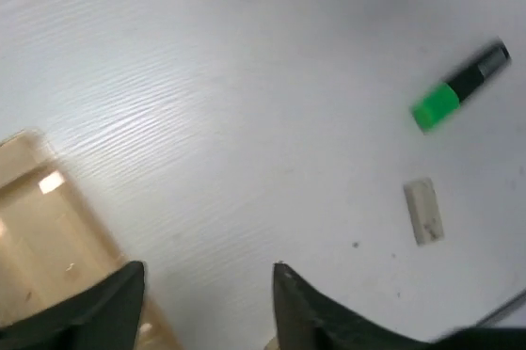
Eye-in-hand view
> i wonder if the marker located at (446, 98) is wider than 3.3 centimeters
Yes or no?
No.
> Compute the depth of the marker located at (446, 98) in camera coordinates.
30.2 centimeters.
